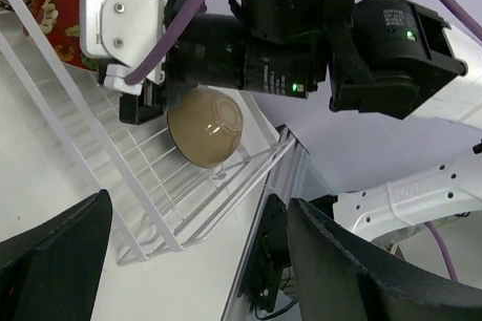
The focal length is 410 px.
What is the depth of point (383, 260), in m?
0.089
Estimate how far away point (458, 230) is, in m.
0.939
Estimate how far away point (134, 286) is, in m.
0.462
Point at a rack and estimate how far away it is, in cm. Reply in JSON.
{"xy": [170, 200], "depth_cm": 52.4}
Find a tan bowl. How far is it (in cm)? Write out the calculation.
Pixel: (206, 124)
Endpoints: (180, 152), (233, 99)
Size in the image = √((233 − 180)² + (152 − 99)²) = 75 px
Actual size ≈ 9.9 cm
Depth = focal length × actual size / size in the image = 410 × 9.9 / 75 = 54.1 cm
